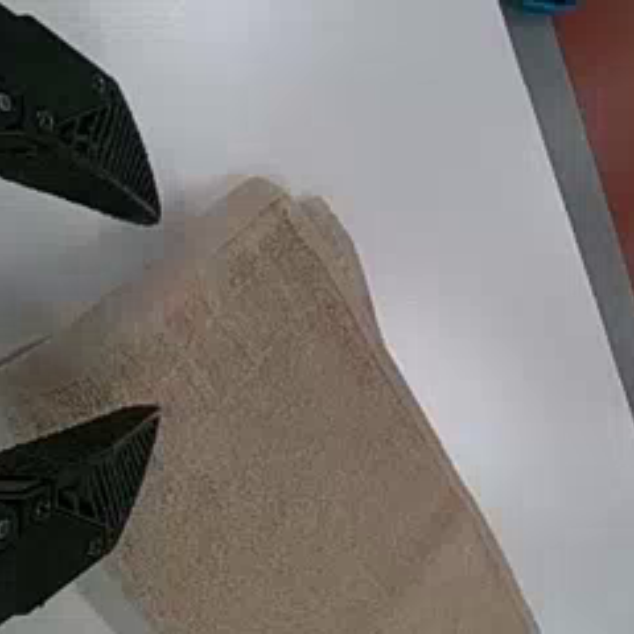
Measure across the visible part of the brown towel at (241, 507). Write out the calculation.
Actual size: about 16.5 cm
Edges: (125, 588), (408, 393)
Size in pixels = sqrt((408 - 125)^2 + (588 - 393)^2) = 344 px
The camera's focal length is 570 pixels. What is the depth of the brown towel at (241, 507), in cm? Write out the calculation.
Depth = focal length * actual size / size in pixels = 570 * 16.5 / 344 = 27.3 cm
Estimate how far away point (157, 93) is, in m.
0.24
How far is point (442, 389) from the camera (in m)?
0.35
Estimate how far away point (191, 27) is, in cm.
24.6
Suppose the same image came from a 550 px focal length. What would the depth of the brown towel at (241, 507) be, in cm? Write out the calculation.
Depth = focal length * actual size / size in pixels = 550 * 16.5 / 344 = 26.4 cm
